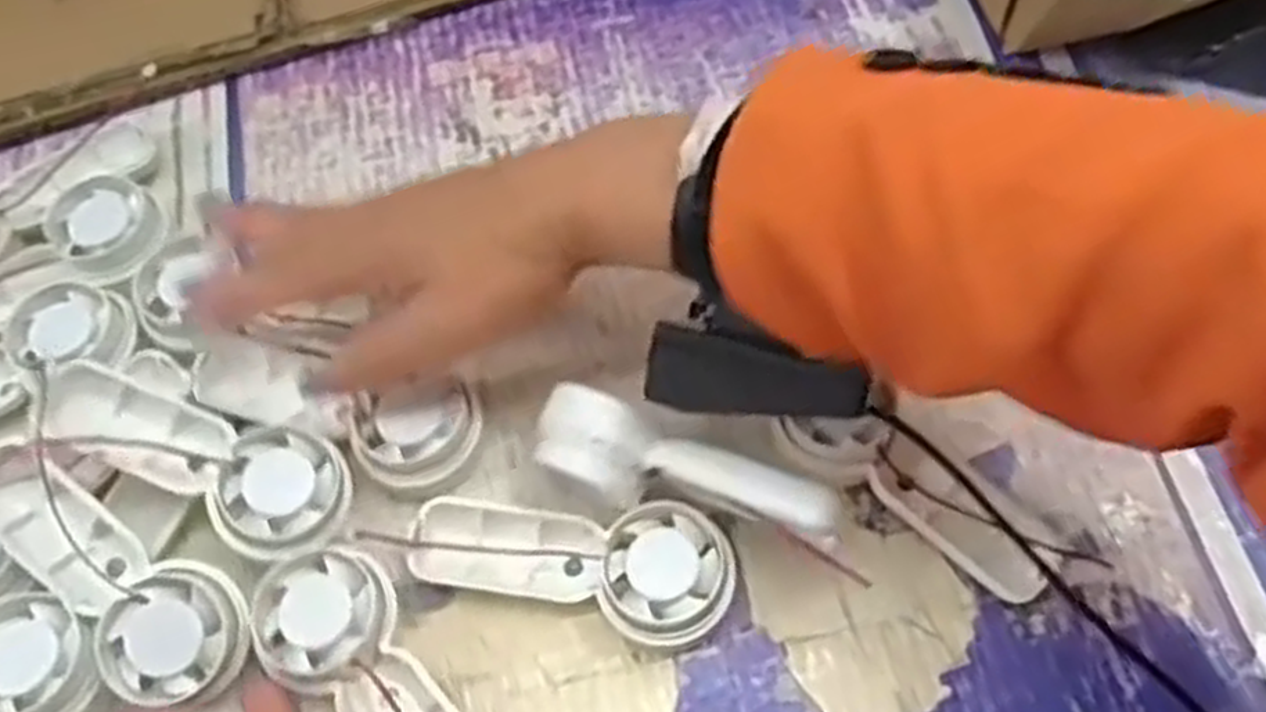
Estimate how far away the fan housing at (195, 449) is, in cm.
37.8
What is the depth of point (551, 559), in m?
0.36
